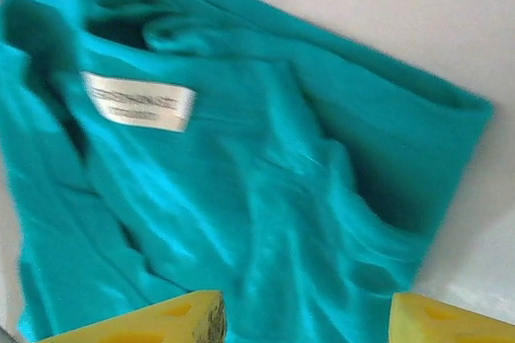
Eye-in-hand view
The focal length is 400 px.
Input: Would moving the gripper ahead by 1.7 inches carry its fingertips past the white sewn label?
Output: no
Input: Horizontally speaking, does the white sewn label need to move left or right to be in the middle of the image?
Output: right
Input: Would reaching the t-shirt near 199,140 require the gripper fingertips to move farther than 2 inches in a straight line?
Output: yes
